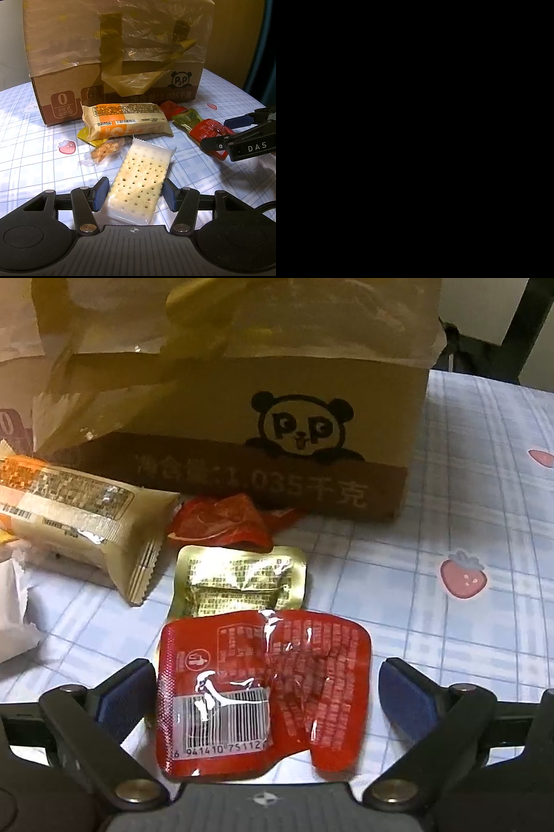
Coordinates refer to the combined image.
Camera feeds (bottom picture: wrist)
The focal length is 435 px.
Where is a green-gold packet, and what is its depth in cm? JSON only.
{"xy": [240, 581], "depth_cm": 18.9}
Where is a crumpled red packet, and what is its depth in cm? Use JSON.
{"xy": [222, 519], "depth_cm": 21.1}
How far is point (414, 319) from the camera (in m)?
0.14
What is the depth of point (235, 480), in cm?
22.6
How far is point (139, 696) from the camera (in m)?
0.12
